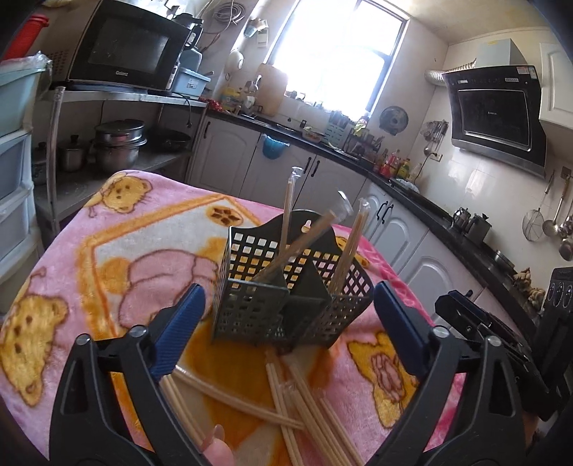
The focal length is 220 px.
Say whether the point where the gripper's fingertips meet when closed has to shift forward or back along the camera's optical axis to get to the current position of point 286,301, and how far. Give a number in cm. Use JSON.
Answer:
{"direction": "forward", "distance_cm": 8.5}

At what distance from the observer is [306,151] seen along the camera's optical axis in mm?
1463

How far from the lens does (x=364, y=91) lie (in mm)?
1807

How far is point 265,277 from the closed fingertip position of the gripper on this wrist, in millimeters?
106

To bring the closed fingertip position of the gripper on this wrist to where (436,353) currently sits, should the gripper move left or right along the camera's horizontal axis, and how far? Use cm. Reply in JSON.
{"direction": "right", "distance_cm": 5.3}

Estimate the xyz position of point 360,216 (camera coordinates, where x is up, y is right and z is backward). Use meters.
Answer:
(0.016, 0.102, -0.292)

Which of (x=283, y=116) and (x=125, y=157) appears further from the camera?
(x=283, y=116)

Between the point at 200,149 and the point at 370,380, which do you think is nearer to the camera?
the point at 370,380

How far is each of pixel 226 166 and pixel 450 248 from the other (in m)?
1.44

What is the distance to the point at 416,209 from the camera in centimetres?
90.6

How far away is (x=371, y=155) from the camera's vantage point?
188.9 centimetres

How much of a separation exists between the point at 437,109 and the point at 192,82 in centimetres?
217.2

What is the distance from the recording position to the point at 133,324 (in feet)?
0.65

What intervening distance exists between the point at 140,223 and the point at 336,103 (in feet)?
6.81

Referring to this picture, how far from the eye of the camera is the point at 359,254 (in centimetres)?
61.0

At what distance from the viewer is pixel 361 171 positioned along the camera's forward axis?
152.1 centimetres

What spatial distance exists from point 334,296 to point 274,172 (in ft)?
4.56

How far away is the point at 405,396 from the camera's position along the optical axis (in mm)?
230

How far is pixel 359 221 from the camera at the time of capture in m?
0.29

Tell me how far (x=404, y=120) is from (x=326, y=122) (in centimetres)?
80.9

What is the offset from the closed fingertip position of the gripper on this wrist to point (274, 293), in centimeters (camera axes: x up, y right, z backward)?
(-2.7, -1.1, -7.7)

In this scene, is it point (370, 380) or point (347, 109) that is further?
point (347, 109)

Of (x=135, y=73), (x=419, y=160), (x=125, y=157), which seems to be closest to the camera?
(x=135, y=73)

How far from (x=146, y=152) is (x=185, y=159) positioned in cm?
43.5

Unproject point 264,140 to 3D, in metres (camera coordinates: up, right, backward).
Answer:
(0.576, -0.142, -1.362)

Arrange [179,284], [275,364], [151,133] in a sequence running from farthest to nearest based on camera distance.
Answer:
[151,133], [179,284], [275,364]

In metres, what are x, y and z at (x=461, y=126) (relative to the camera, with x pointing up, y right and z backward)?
(0.754, 1.297, -1.110)
